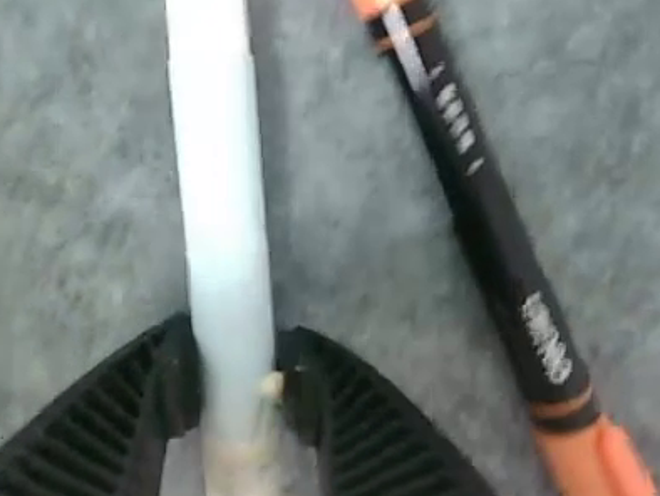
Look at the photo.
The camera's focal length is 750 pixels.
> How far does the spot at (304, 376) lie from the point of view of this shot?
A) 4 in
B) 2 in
A) 4 in
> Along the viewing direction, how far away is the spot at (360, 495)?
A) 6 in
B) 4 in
B) 4 in
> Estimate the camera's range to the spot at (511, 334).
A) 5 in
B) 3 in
A) 5 in
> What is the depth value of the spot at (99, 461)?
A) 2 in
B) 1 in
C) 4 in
C) 4 in
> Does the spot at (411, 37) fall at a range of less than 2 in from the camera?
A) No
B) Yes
A) No
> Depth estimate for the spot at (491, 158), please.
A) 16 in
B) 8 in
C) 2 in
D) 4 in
D) 4 in
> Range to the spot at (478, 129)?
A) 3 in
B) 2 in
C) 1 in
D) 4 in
D) 4 in
